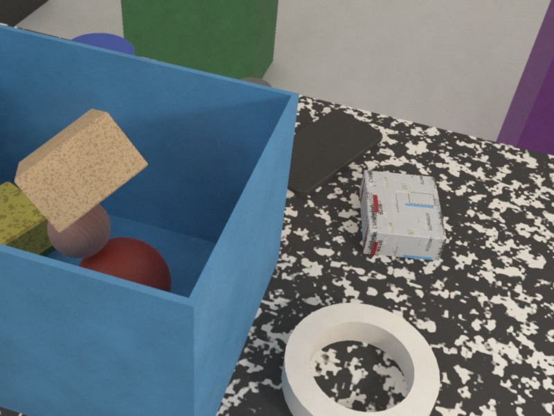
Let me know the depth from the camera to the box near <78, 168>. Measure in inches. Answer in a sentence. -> The box near <78, 168> lies at roughly 14.5 inches from the camera.
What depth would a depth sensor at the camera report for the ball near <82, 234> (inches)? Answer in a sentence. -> The camera's distance to the ball near <82, 234> comes out to 17.5 inches.
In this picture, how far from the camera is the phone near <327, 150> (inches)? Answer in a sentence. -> The camera is separated from the phone near <327, 150> by 26.8 inches.
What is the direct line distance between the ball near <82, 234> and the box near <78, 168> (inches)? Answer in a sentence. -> distance from the ball near <82, 234> to the box near <78, 168> is roughly 3.5 inches
